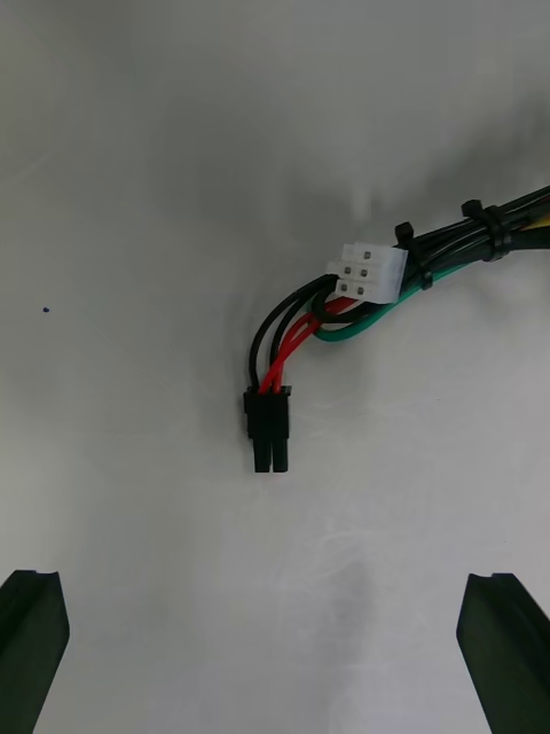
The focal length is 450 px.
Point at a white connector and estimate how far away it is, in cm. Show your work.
Position in the image: (360, 271)
Opposite edges: (360, 299), (369, 245)
Span in pixels = √((369 − 360)² + (299 − 245)²) = 55 px
Physical span ≈ 1.3 cm
Distance from the camera = focal length × physical span ÷ span in pixels = 450 × 1.3 ÷ 55 = 10.6 cm
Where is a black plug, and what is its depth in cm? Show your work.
Position in the image: (268, 424)
Opposite edges: (267, 392), (267, 471)
Span in pixels = 471 − 392 = 79 px
Physical span ≈ 2.5 cm
Distance from the camera = focal length × physical span ÷ span in pixels = 450 × 2.5 ÷ 79 = 14.2 cm
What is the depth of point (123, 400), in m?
0.14
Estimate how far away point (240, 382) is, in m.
0.15
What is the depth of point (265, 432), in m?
0.14
